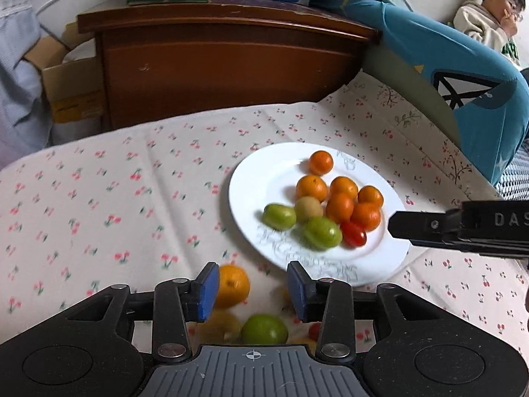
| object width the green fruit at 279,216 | 0.032 metres |
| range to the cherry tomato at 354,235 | 0.256 metres |
